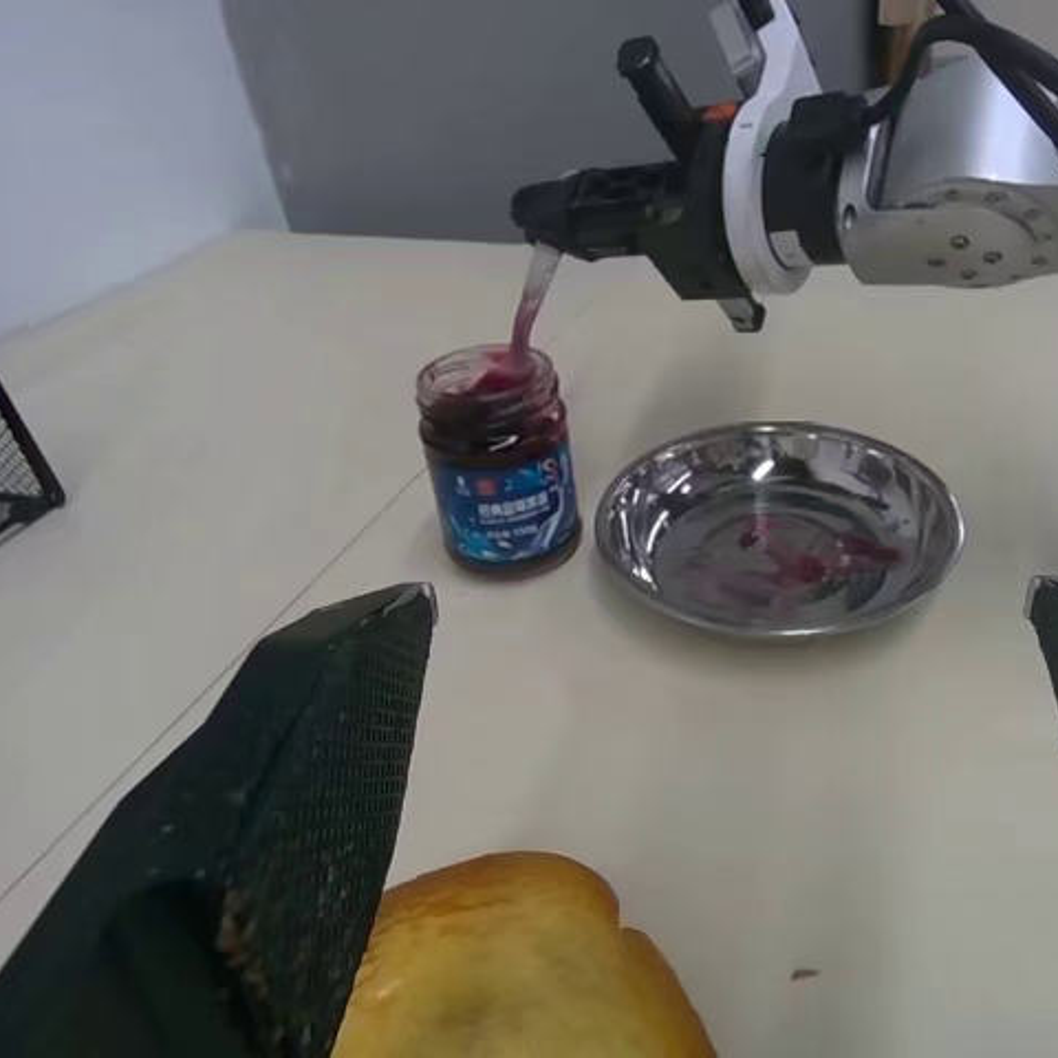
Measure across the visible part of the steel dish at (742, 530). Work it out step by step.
Physical span ≈ 13.7 cm
Edges: (596, 530), (964, 530)
Span in pixels = 964 - 596 = 368 px
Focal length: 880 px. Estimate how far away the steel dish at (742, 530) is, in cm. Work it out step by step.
Depth = focal length × physical span / span in pixels = 880 × 13.7 / 368 = 32.8 cm
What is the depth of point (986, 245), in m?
0.252
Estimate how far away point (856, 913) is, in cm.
22.5
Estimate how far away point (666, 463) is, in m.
0.370
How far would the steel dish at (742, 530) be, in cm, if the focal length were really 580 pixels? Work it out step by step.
Depth = focal length × physical span / span in pixels = 580 × 13.7 / 368 = 21.6 cm
